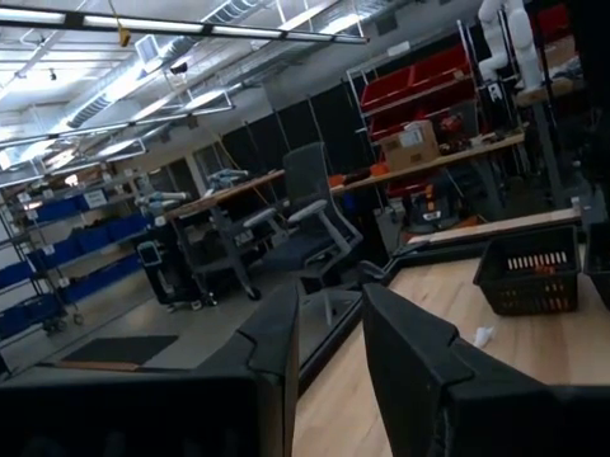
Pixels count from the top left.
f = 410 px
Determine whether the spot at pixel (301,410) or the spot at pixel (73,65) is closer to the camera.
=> the spot at pixel (301,410)
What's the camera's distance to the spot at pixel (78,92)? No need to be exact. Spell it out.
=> sixteen feet
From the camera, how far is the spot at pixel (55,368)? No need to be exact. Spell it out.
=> twelve feet
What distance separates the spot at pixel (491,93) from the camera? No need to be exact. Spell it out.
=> nine feet
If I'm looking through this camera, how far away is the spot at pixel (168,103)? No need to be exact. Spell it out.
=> seventeen feet
